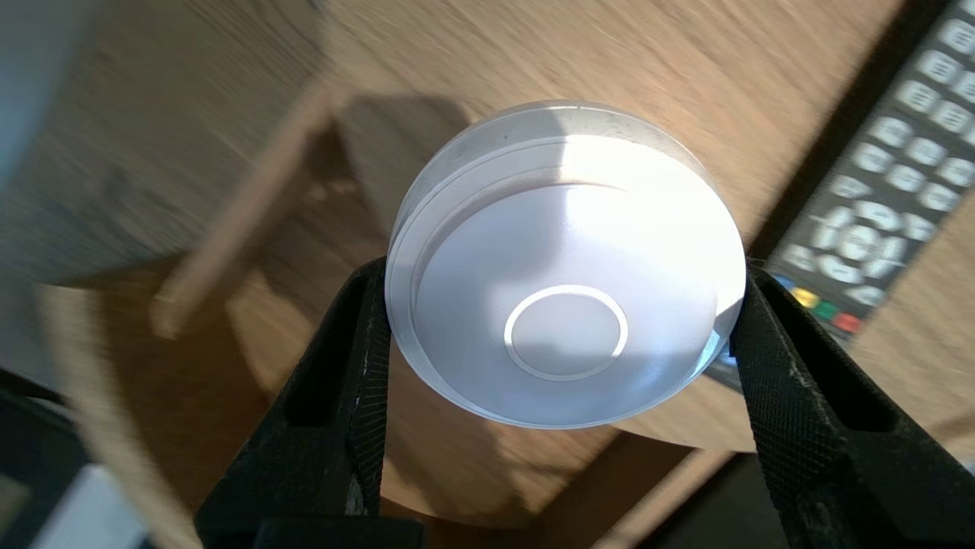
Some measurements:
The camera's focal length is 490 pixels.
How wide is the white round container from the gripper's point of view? approximately 6.9 cm
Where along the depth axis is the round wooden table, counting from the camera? approximately 18.5 cm
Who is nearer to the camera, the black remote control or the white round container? the white round container
